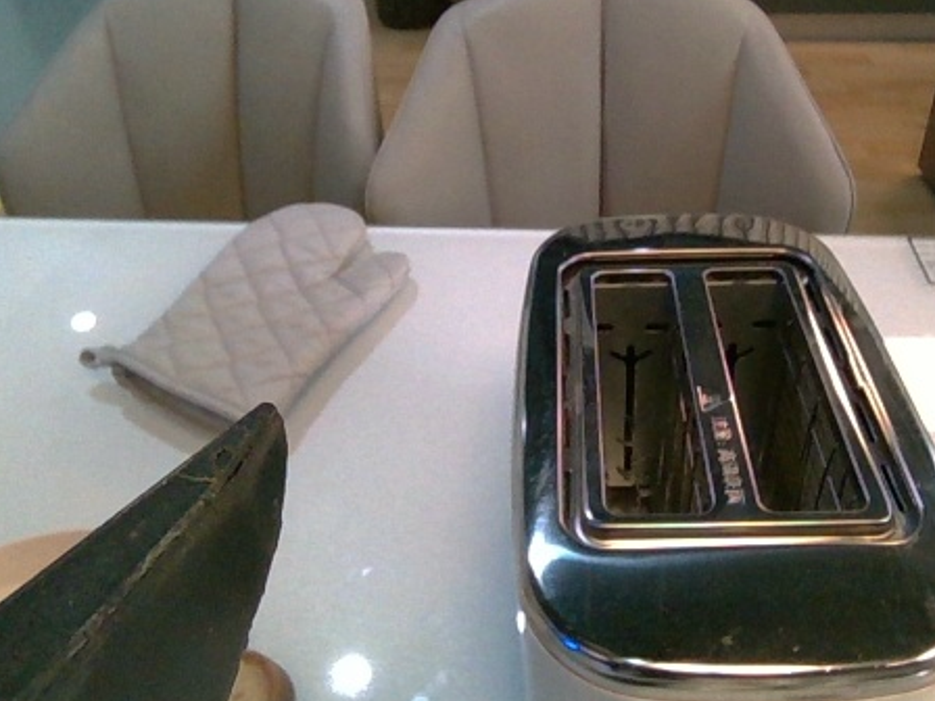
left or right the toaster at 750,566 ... right
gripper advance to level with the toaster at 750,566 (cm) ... 10.0
